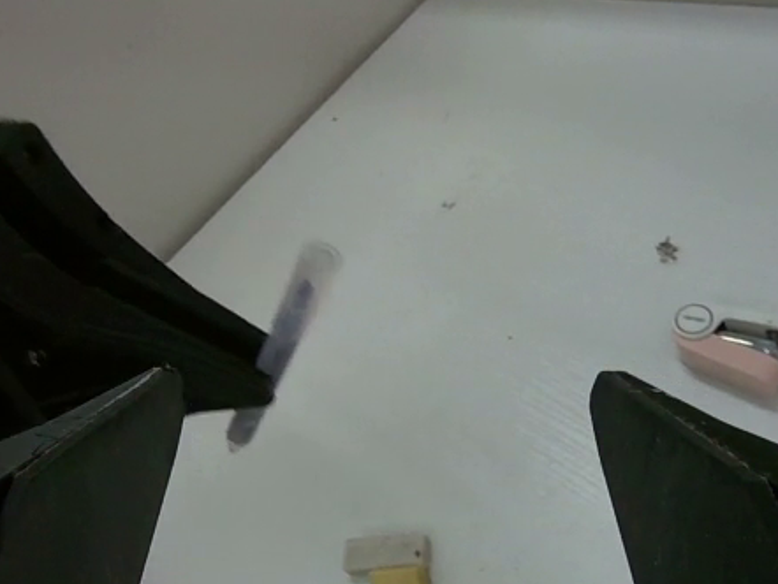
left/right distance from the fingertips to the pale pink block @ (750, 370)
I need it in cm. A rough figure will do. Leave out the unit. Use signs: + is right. 20
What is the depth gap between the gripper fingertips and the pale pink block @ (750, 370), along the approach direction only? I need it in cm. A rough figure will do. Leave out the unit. 13
